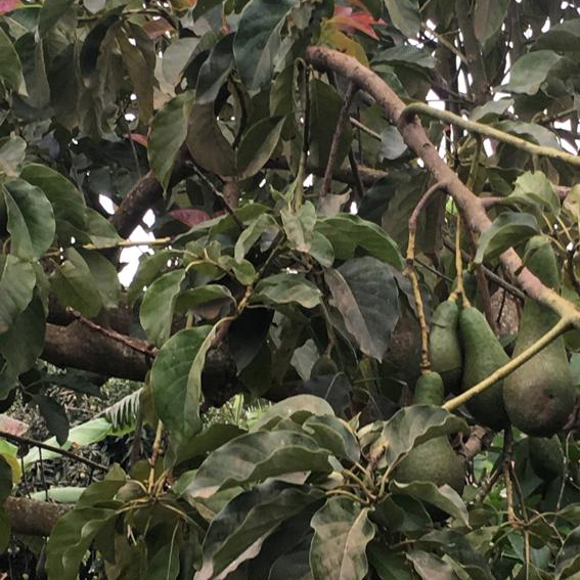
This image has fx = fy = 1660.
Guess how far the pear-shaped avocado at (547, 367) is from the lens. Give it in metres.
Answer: The pear-shaped avocado at (547, 367) sits about 1.573 metres away.
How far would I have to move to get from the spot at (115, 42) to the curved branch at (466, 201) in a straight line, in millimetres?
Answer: About 833 millimetres.
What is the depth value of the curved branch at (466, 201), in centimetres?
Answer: The curved branch at (466, 201) sits about 164.6 centimetres away.
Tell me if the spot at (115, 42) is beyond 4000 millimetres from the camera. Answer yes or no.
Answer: No
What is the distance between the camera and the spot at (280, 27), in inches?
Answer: I'd estimate 74.1 inches.
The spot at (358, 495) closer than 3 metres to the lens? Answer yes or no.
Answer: Yes
